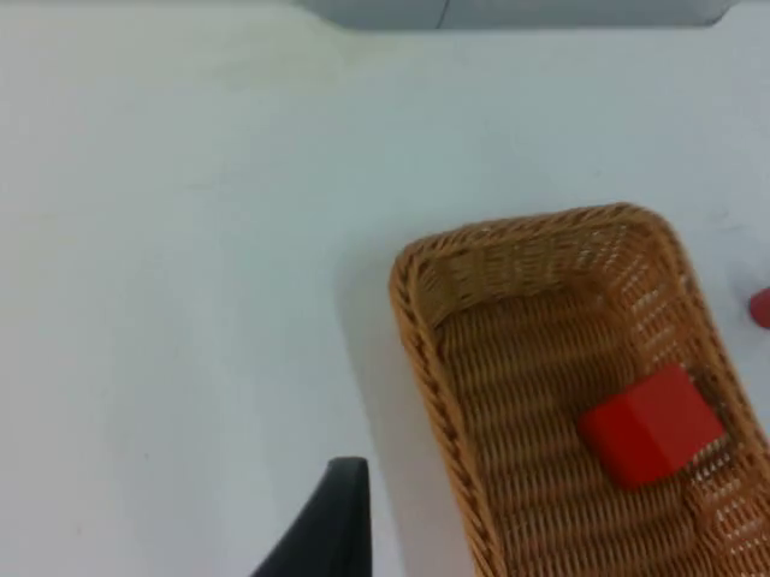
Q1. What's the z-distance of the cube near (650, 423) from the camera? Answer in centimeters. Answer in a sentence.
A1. The camera is separated from the cube near (650, 423) by 42.3 centimeters.

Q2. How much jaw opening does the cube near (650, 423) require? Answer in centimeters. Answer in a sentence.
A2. Side to side, the width of the cube near (650, 423) is about 7.0 centimeters.

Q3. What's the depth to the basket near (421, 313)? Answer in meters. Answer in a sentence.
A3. The range from the camera to the basket near (421, 313) is 0.454 meters.

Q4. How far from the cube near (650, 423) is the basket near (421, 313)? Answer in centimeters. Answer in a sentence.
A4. The basket near (421, 313) and the cube near (650, 423) are 14.6 centimeters apart.

